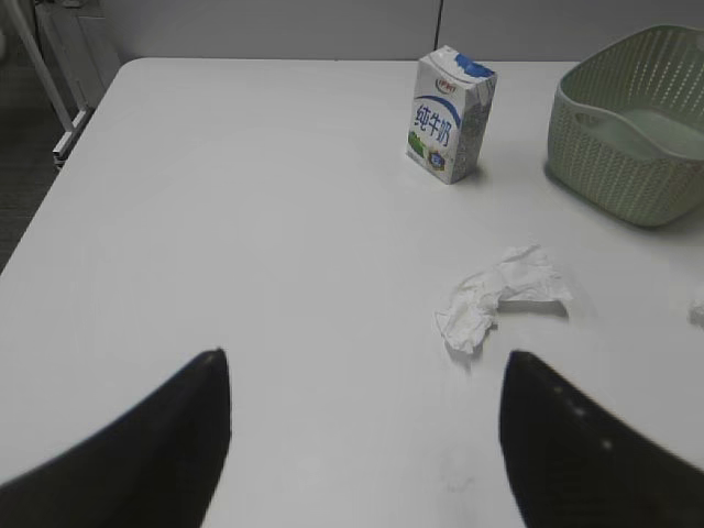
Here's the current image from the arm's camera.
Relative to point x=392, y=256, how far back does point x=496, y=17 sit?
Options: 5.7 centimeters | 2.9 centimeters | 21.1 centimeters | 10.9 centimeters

21.1 centimeters

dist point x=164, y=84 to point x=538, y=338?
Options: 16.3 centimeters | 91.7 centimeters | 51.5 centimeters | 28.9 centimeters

51.5 centimeters

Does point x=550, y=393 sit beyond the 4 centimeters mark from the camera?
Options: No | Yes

Yes

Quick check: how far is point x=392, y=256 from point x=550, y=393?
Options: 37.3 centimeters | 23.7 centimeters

37.3 centimeters

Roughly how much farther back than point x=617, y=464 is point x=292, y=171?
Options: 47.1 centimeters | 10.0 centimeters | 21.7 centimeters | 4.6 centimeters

47.1 centimeters

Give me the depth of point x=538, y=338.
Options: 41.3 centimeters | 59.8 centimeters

41.3 centimeters

